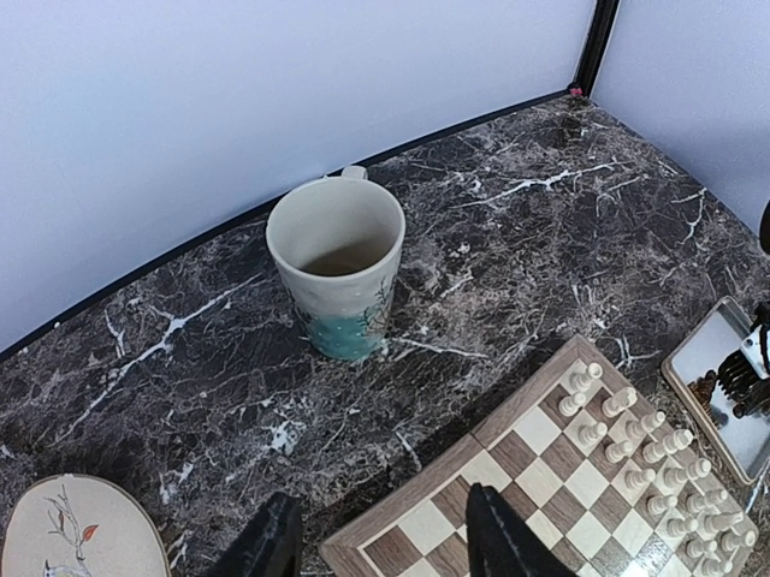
Are my fingertips within 50 cm of the chessboard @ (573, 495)? -> Yes
Are my fingertips within 20 cm of the mug? -> No
